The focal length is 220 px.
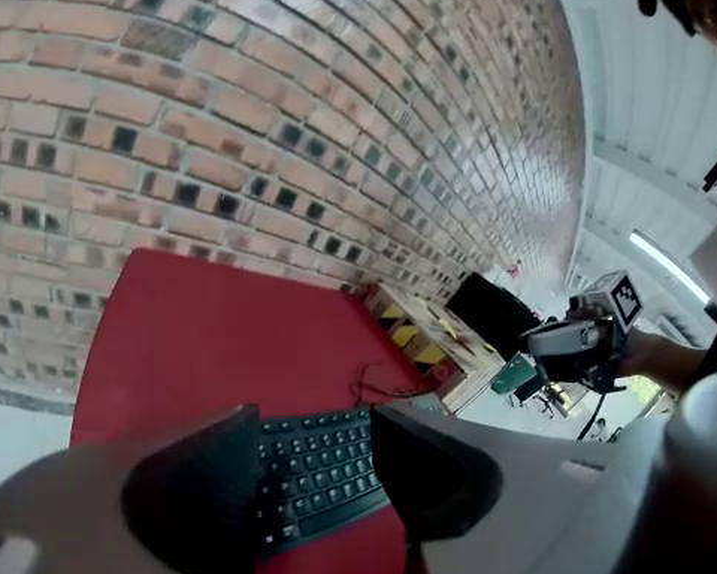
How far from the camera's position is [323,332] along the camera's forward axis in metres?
0.458

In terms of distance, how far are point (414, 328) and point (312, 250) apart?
0.344m

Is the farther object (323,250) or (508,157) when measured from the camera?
(508,157)

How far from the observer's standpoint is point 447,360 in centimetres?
53.4

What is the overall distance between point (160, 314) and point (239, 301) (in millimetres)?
150

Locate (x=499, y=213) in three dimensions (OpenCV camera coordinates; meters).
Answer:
(0.669, -0.345, 0.986)

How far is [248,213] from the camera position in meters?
0.425

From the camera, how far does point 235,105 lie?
0.978 ft

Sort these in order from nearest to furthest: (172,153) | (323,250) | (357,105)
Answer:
(172,153) < (357,105) < (323,250)

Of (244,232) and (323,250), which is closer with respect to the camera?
(244,232)

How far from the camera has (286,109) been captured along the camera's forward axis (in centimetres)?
35.0

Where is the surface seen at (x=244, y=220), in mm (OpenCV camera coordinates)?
(-237, -144, 429)

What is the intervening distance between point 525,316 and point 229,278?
1150 mm

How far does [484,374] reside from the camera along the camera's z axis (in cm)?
72.3

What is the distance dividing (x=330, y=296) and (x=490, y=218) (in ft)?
2.732

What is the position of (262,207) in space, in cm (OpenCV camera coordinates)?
(-19.9, -17.2, 43.5)

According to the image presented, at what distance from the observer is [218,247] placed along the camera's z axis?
42.7 cm

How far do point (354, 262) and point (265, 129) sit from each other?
422mm

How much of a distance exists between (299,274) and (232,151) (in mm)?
338

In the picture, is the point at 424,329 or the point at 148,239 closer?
the point at 148,239

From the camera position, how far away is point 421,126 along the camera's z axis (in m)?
0.523

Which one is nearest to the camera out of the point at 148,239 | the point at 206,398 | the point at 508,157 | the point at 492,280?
the point at 206,398

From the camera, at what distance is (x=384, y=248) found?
2.332 ft
